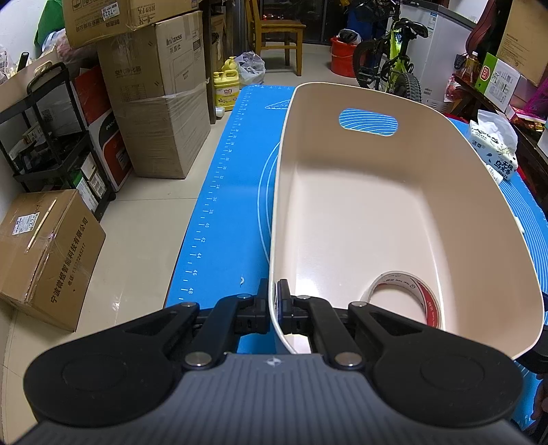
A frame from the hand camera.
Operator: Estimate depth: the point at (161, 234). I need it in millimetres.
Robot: 818 mm
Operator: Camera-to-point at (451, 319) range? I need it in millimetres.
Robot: 205 mm
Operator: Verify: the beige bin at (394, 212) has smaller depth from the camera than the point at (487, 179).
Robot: no
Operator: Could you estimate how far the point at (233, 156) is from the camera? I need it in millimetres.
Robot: 352 mm
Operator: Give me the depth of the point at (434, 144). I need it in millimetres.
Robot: 268 mm
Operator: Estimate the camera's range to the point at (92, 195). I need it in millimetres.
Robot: 775 mm
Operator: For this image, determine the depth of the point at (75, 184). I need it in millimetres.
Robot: 665 mm
